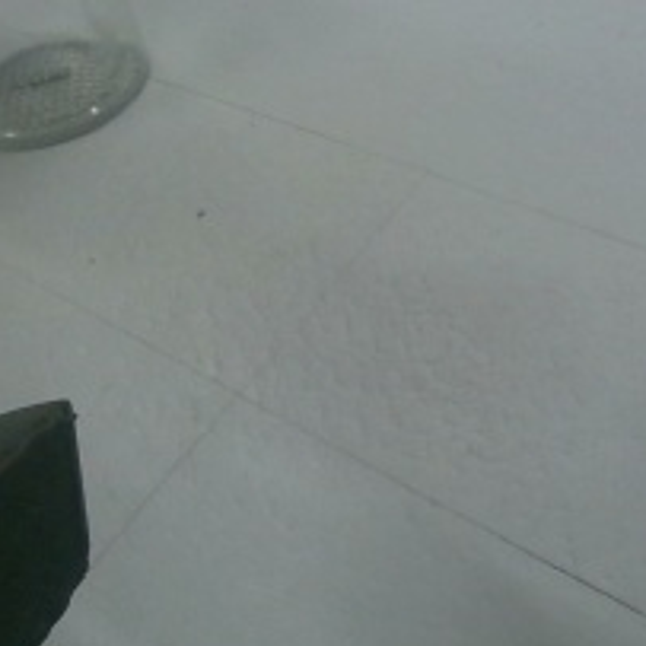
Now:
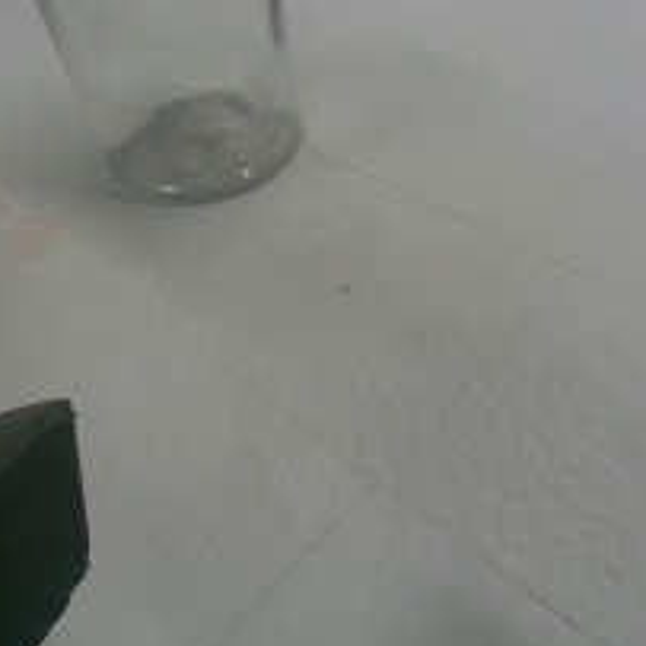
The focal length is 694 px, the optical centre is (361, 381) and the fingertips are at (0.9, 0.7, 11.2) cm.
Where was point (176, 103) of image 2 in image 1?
[12, 51]
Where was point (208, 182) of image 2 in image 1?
[53, 124]
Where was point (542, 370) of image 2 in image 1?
[399, 269]
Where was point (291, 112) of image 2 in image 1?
[135, 45]
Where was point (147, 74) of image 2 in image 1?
out of view
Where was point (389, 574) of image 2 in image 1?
[255, 481]
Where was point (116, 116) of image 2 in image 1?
out of view
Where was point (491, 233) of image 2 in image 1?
[345, 145]
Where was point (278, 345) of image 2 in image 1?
[133, 276]
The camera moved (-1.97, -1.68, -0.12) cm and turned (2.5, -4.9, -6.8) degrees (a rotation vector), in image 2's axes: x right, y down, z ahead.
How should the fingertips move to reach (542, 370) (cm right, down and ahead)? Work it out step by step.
Same point in image 1: (399, 269)
Lens distortion: small
Without the rotation = (399, 269) rotated by (-2.5, 4.9, 6.8) degrees = (470, 308)
Disparity in x = 470 - 542 = -72 px
Pixels from centre = 470 - 361 = 109 px
Depth = (focal length * move right - pixels from centre * move ahead) / disparity = (694 * (-1.97) - 109 * (-0.12)) / (-72) = (-1367.18 - (-13.08)) / (-72) = -1354.1 / (-72) = 18.8 cm
Right of the camera = (x - centre x) * depth / focal length = (542 - 361) * 18.8 / 694 = 4.9 cm
Down from the camera = (y - centre y) * depth / focal length = (370 - 381) * 18.8 / 694 = -0.3 cm
From the fingertips = (right, down, depth) - fingertips = (4.9, -0.3, 18.8) - (0.9, 0.7, 11.2) = (4.0, -1.0, 7.6) cm
Between the fingers? no
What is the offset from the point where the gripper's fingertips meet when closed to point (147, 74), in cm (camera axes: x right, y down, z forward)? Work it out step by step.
Same point in image 1: out of view, so can't triangulate
Depth by eye ≈ 20.9 cm
Right of the camera = (x - centre x) * depth / focal length = (147 - 361) * 20.9 / 694 = -6.4 cm
Down from the camera = (y - centre y) * depth / focal length = (74 - 381) * 20.9 / 694 = -9.2 cm
From the fingertips = (right, down, depth) - fingertips = (-6.4, -9.2, 20.9) - (0.9, 0.7, 11.2) = (-7.3, -9.9, 9.7) cm
Between the fingers? no
